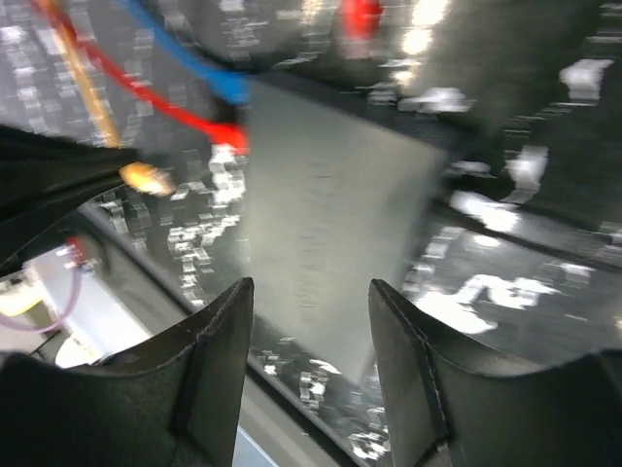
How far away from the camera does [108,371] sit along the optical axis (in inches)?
2.41

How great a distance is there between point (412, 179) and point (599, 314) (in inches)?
3.68

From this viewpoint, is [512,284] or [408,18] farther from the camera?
[512,284]

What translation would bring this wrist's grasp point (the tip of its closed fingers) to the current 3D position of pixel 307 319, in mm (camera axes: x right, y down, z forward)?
(-3, 30, 83)

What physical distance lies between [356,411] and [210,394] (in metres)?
0.237

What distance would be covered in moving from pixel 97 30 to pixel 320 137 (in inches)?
8.59

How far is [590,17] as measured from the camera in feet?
0.371

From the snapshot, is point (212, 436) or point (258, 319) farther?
point (258, 319)

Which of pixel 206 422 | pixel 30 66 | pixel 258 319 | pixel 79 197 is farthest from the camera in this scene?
pixel 30 66

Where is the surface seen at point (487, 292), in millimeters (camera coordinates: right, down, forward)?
(81, 26, 177)

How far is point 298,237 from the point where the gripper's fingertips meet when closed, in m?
0.056

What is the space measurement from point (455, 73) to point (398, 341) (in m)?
0.104

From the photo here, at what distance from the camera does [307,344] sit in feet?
0.807

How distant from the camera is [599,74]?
0.386 feet

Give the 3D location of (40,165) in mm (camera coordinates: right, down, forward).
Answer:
(-144, -38, 198)

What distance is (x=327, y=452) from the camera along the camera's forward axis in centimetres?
36.1

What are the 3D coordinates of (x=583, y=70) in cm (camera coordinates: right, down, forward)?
(8.5, -5.3, 12.0)

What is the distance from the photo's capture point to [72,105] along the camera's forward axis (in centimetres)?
35.0

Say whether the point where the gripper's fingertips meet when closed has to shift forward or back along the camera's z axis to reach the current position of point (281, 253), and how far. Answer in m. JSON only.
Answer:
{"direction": "forward", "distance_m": 0.068}

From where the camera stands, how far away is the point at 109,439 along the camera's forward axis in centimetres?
5.2

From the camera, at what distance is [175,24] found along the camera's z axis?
22.0 cm

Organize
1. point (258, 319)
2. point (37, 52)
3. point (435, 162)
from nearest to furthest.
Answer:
point (435, 162), point (258, 319), point (37, 52)

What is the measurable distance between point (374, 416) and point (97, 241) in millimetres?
396

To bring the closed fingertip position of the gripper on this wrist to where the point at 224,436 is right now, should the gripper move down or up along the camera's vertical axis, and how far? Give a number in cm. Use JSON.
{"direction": "down", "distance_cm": 3.4}

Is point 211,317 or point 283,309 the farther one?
point 283,309

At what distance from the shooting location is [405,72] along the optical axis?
154mm

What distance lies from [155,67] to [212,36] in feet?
0.214
